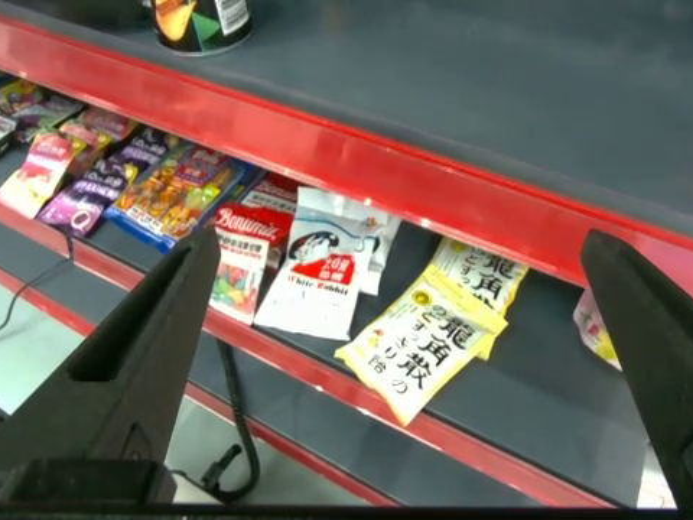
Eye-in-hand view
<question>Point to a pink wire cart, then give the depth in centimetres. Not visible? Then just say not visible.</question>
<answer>not visible</answer>
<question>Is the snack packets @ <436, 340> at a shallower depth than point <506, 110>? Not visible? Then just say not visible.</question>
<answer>nope</answer>
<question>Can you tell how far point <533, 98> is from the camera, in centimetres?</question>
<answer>approx. 26.3 cm</answer>
